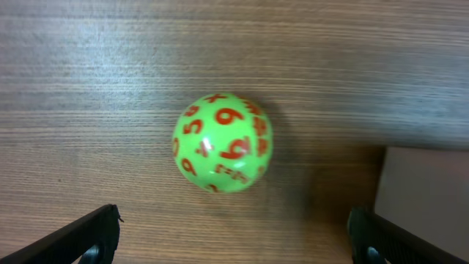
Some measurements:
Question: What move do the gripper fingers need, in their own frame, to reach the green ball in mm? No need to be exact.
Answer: 5 mm left, 15 mm up, 46 mm forward.

